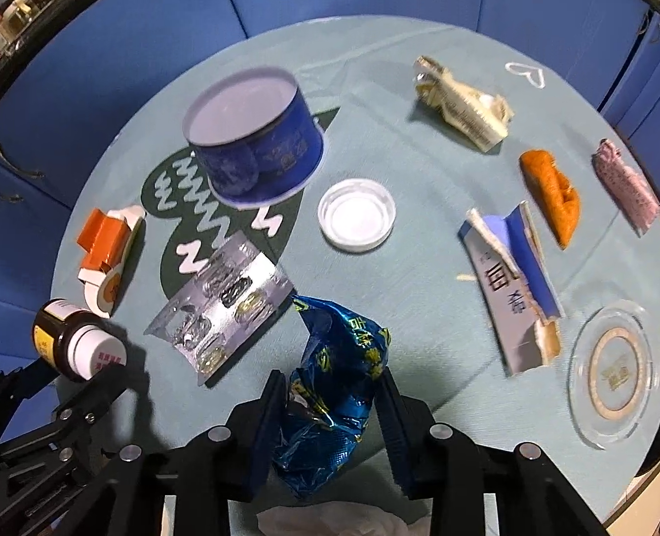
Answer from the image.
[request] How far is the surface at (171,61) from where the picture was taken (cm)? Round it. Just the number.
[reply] 27
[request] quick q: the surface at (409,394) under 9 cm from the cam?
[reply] no
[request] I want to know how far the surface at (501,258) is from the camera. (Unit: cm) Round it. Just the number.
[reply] 13
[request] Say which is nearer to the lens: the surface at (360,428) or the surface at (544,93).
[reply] surface at (360,428)
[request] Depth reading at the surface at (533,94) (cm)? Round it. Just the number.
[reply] 19
